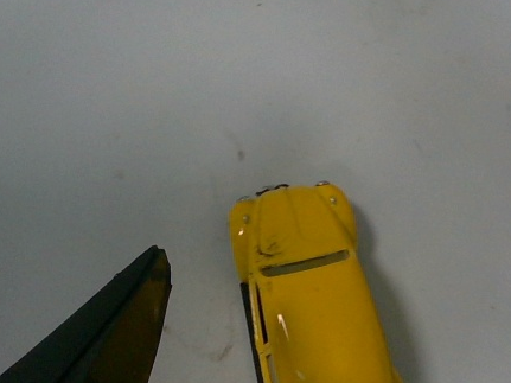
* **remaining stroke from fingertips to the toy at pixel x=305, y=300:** 3cm
